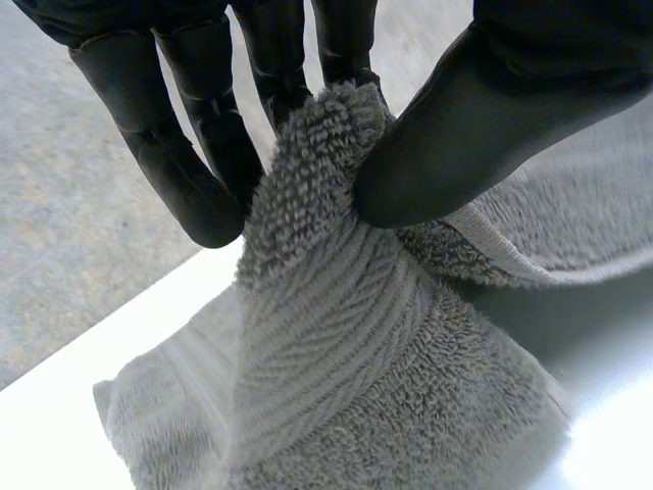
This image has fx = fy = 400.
The image puts the point at (14, 361) at a depth of 21.8 in.
Along the camera's viewing axis, the point at (26, 402) is 18.3 in out.
From the look of it, the point at (72, 234) is 22.3 in from the camera.
Seen from the camera, the point at (69, 336) lies at a depth of 22.8 in.
The camera sees the point at (445, 41) at a depth of 32.7 in.
The point at (70, 391) sits 17.0 in from the camera.
The point at (234, 77) sits 25.3 in from the camera.
